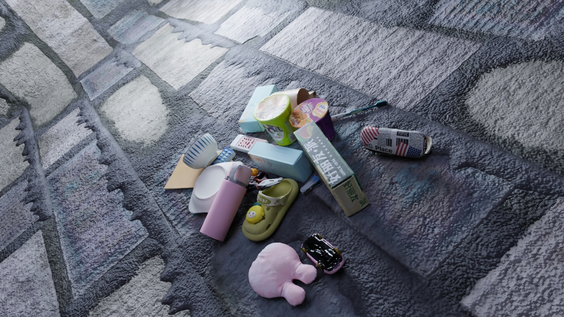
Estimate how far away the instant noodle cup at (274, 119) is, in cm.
115.5
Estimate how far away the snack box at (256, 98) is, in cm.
131.0
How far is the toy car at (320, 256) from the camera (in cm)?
85.8
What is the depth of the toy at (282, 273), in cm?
85.6
